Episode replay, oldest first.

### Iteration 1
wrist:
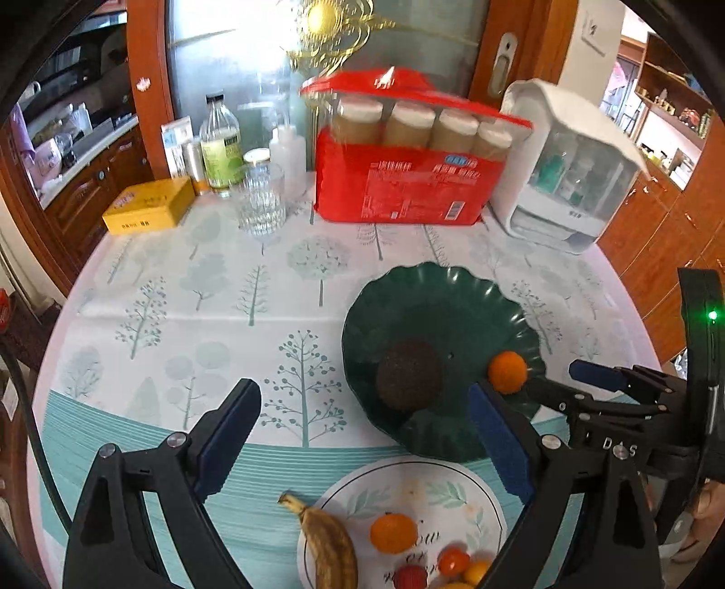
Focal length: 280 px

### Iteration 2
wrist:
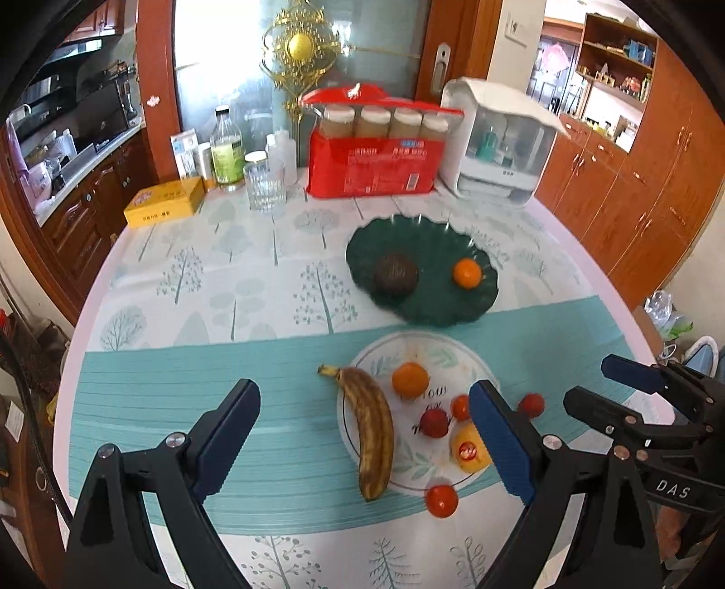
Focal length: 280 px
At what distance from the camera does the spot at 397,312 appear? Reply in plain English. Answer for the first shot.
That's 12.6 inches.
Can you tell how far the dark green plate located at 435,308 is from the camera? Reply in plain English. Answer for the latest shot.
Approximately 15.0 inches.
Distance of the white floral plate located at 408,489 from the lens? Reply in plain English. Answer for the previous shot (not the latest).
Maybe 8.6 inches.
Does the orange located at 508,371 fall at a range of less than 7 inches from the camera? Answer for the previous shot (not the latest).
No
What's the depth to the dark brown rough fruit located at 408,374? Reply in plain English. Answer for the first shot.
The dark brown rough fruit located at 408,374 sits about 9.0 inches away.
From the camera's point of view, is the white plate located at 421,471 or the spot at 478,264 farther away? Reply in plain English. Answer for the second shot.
Probably the spot at 478,264.
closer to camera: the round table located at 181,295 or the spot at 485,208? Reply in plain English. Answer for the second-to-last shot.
The round table located at 181,295 is nearer.
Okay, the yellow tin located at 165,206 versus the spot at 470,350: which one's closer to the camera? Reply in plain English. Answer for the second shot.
The spot at 470,350 is the nearer one.
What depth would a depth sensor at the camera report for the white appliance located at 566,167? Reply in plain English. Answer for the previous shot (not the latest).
Estimated at 13.2 inches.
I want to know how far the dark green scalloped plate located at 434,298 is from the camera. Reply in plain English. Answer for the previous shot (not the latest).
Looks like 13.2 inches.
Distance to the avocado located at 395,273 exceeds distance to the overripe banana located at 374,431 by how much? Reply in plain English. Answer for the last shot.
4.1 inches, approximately.
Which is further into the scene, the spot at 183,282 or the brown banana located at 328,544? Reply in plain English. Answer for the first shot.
The spot at 183,282 is deeper.
